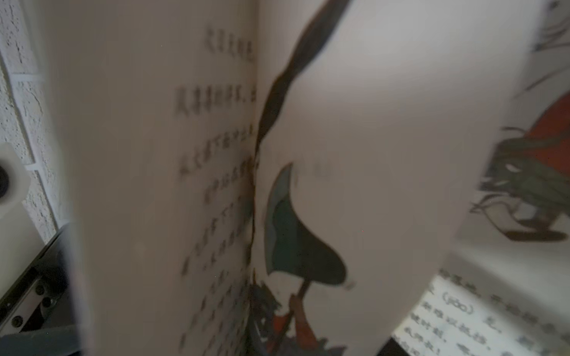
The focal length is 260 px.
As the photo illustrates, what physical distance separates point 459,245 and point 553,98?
0.053m

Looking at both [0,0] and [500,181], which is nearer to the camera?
[500,181]

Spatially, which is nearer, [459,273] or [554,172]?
[554,172]

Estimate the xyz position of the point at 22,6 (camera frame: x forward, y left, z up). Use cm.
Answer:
(40.2, 42.6, 26.0)

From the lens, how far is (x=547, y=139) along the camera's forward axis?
0.084 m

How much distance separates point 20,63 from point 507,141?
63.8cm

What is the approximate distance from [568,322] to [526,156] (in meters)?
0.051

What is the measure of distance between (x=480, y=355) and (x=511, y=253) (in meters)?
0.045

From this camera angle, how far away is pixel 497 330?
3.99 inches

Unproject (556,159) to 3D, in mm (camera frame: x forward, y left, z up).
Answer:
(83, -80, 5)

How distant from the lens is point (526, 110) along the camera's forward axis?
8.6 centimetres

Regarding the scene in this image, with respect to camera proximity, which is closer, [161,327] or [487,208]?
[161,327]

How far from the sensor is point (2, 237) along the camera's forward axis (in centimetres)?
14.8

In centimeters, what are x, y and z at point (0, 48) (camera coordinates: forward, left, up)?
(39.7, 46.2, 19.6)

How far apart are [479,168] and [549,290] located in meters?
0.042

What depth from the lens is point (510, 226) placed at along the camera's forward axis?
9.4 cm

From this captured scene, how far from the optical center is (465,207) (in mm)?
102

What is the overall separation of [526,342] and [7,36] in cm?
67.2

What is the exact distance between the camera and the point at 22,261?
0.528ft

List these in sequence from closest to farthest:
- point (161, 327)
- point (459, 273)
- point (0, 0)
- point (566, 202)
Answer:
point (161, 327)
point (566, 202)
point (459, 273)
point (0, 0)

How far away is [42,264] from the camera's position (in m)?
0.167

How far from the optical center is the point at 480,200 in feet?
0.323

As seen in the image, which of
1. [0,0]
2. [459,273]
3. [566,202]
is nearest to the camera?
[566,202]
